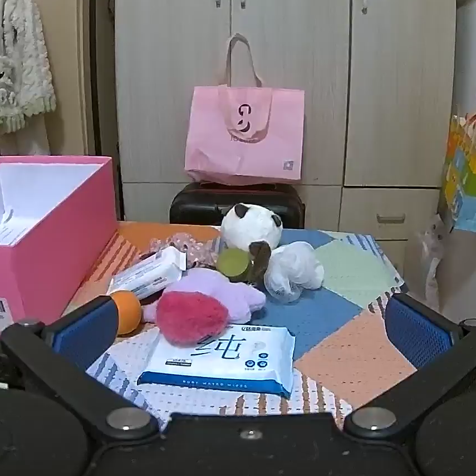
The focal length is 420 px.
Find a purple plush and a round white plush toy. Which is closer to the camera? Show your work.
Purple plush: pixel (239, 297), depth ≈ 38.6 cm
Round white plush toy: pixel (245, 222), depth ≈ 48.6 cm
Comparison: 38.6 < 48.6
Closer to the camera: purple plush
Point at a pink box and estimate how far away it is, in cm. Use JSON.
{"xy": [16, 212], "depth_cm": 58.2}
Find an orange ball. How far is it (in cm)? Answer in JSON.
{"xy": [128, 305], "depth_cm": 37.8}
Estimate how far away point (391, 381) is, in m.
0.317
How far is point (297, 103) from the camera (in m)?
1.089
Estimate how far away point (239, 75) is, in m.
1.153
